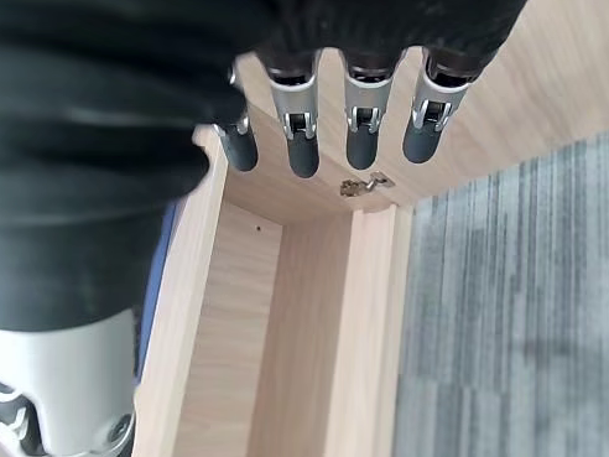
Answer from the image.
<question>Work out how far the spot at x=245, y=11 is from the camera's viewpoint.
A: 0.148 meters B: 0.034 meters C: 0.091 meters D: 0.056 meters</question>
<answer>D: 0.056 meters</answer>
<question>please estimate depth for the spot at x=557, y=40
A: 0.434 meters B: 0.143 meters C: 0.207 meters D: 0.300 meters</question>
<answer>A: 0.434 meters</answer>
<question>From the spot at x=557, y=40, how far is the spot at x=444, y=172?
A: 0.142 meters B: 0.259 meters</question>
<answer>B: 0.259 meters</answer>
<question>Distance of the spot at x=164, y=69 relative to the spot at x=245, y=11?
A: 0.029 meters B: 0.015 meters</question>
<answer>B: 0.015 meters</answer>
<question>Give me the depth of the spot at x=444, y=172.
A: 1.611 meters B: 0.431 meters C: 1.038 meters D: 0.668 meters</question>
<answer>D: 0.668 meters</answer>
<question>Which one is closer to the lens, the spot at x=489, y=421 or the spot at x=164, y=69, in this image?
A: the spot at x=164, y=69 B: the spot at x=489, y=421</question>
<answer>A: the spot at x=164, y=69</answer>
